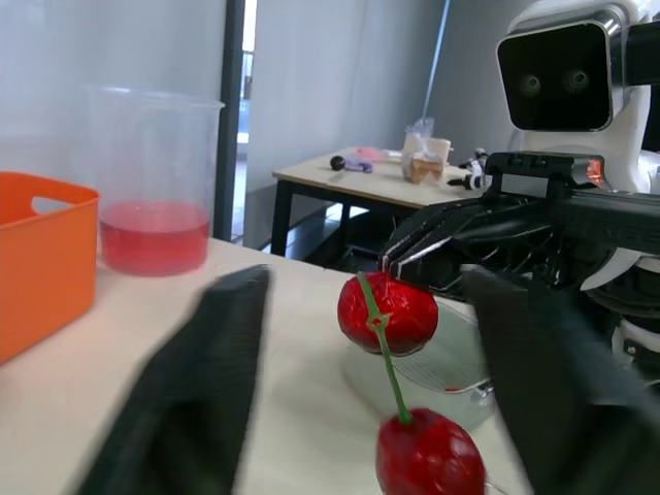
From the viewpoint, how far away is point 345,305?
0.11 m

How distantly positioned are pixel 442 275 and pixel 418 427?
4.2 cm

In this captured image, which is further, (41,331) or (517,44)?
(41,331)

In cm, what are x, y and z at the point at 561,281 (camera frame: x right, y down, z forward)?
(8.0, 1.2, 14.5)

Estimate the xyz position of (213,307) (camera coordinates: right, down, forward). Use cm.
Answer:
(-2.3, 1.1, 7.9)

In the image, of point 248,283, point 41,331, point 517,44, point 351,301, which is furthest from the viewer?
point 41,331

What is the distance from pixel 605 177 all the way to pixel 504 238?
5.5 centimetres

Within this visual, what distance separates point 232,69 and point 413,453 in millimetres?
1170

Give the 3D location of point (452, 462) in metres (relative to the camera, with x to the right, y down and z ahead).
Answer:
(0.027, 0.049, 0.094)

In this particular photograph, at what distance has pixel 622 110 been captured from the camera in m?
0.14

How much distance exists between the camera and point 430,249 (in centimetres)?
11.7

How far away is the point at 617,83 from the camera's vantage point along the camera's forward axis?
13.5 centimetres

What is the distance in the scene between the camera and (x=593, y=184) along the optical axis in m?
0.15

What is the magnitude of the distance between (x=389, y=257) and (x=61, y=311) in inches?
18.62

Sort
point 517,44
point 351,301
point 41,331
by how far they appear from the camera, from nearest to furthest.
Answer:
1. point 351,301
2. point 517,44
3. point 41,331

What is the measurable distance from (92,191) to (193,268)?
0.21m

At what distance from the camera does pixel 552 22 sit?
0.447 feet

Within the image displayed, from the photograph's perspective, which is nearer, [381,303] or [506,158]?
[381,303]

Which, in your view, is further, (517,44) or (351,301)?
(517,44)

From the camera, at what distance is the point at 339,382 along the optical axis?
0.44 metres

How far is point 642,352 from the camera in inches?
10.57

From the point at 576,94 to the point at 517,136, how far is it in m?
0.03

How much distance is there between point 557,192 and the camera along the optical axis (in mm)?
145
